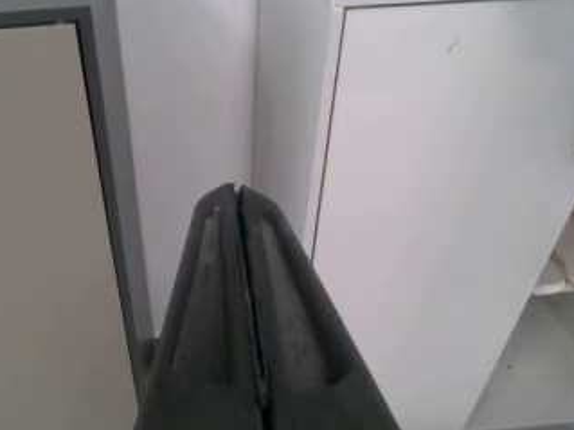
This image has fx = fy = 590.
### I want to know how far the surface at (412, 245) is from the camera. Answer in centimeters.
48.9 cm

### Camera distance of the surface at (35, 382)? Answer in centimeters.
50.7 cm

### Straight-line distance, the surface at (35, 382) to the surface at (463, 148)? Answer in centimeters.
41.5 cm

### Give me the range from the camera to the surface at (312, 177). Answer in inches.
17.1 in

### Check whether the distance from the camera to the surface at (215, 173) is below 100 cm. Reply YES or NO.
YES

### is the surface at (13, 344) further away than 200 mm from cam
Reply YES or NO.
YES

